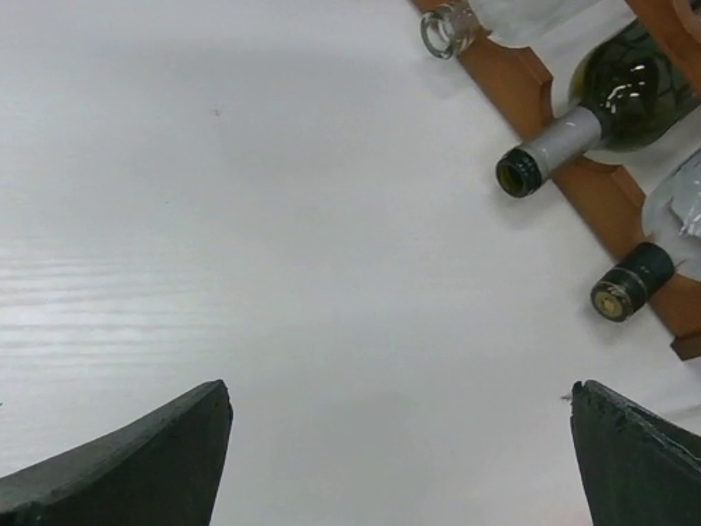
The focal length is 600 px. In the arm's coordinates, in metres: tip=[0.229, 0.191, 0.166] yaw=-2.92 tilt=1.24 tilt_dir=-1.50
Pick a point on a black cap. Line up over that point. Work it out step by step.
Black cap: pixel (642, 274)
Going straight down, the gripper lands at: (273, 454)
Offset right in the picture ≈ 0.199 m
Offset up in the picture ≈ 0.107 m
Picture right, in the arm's axes = (cos(yaw), sin(yaw)) = (cos(-2.92), sin(-2.92)) = (-0.976, -0.220)
Picture up, in the arm's axes = (-sin(yaw), cos(yaw)) = (0.220, -0.976)
Move = offset right * picture right + offset up * picture up = 0.199 * (-0.976, -0.220) + 0.107 * (0.220, -0.976) = (-0.171, -0.148) m
Target = tip + move = (0.229, 0.191) + (-0.171, -0.148) = (0.058, 0.043) m
Length of the move = sqrt((-0.171)^2 + (-0.148)^2) = 0.226 m
Lined up before the move (within 0.02 m)? 0.226 >= 0.02, so no
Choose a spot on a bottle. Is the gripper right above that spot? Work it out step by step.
Bottle: pixel (638, 94)
Going straight down, the gripper lands at: (273, 454)
Offset right in the picture ≈ 0.196 m
Offset up in the picture ≈ 0.220 m
Picture right, in the arm's axes = (cos(yaw), sin(yaw)) = (cos(-2.92), sin(-2.92)) = (-0.976, -0.220)
Picture up, in the arm's axes = (-sin(yaw), cos(yaw)) = (0.220, -0.976)
Move = offset right * picture right + offset up * picture up = 0.196 * (-0.976, -0.220) + 0.220 * (0.220, -0.976) = (-0.143, -0.258) m
Target = tip + move = (0.229, 0.191) + (-0.143, -0.258) = (0.086, -0.067) m
Length of the move = sqrt((-0.143)^2 + (-0.258)^2) = 0.295 m
Lined up (within 0.02 m)? 0.295 >= 0.02, so no
